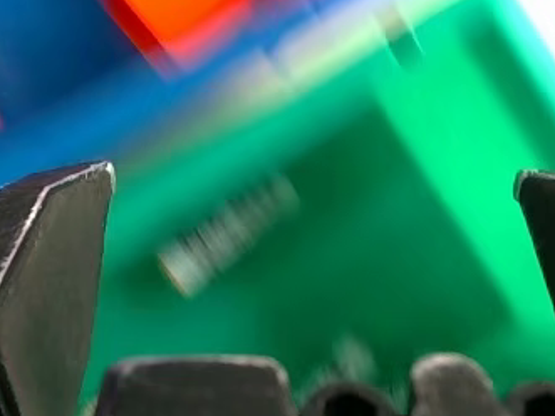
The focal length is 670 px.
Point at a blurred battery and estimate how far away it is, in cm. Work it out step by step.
Pixel: (225, 237)
Opposite edges: (166, 279), (296, 189)
Apparent size = sqrt((296 - 166)**2 + (279 - 189)**2) = 158 px
Actual size ~ 4.4 cm
Depth = focal length * actual size / apparent size = 670 * 4.4 / 158 = 18.7 cm
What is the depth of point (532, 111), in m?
0.17
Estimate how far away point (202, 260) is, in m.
0.18
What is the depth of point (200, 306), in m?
0.18
